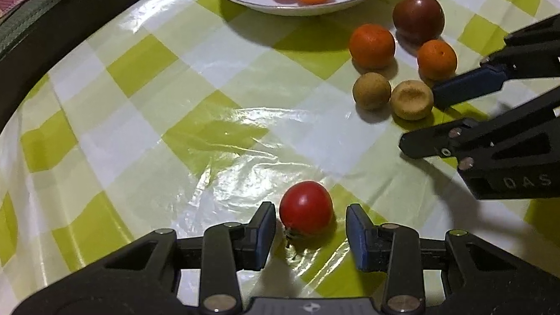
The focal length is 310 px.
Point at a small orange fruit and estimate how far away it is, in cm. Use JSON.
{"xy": [372, 43], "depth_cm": 20.9}
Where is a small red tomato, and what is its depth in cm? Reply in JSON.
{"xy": [307, 212], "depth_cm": 14.9}
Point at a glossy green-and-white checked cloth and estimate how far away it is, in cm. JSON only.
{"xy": [188, 114], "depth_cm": 21.2}
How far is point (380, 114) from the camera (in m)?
0.206
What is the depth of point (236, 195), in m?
0.179
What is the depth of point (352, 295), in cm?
14.7
